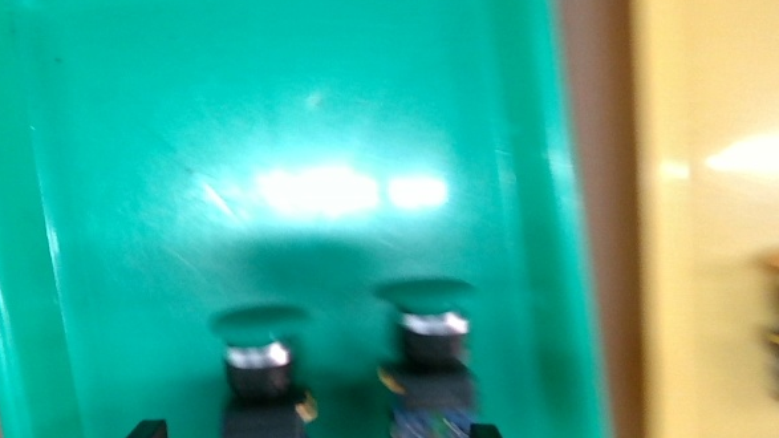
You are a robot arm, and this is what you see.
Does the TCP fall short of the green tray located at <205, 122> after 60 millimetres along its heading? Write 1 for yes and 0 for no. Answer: 1
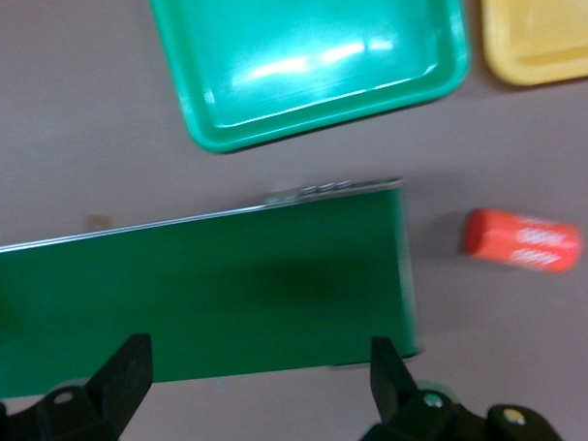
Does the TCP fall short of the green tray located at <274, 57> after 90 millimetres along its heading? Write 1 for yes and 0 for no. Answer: 1
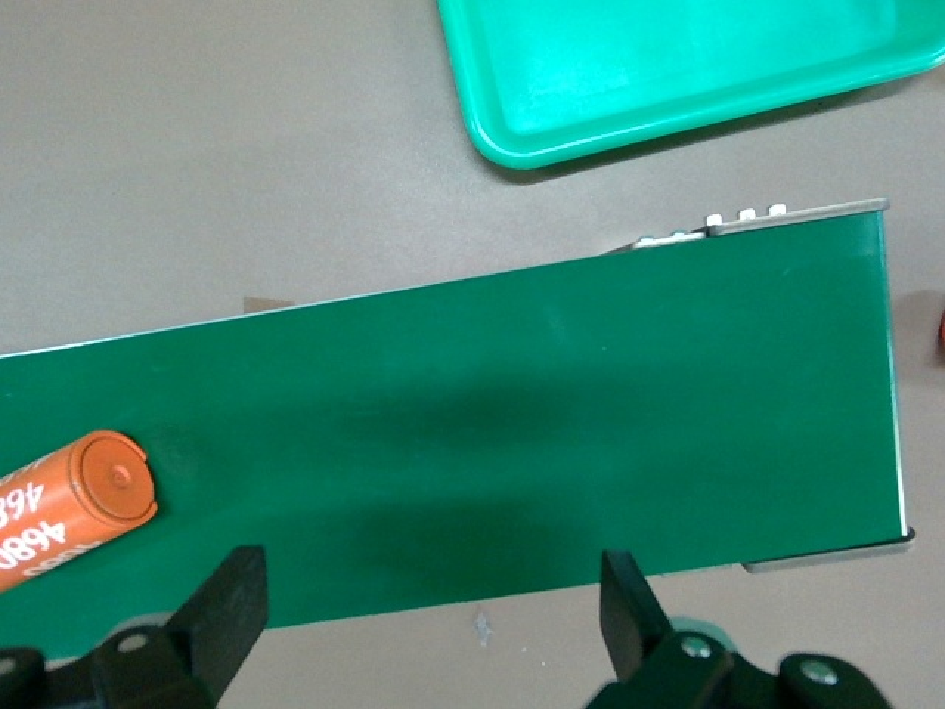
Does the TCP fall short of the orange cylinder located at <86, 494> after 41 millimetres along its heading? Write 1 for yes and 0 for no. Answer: 1
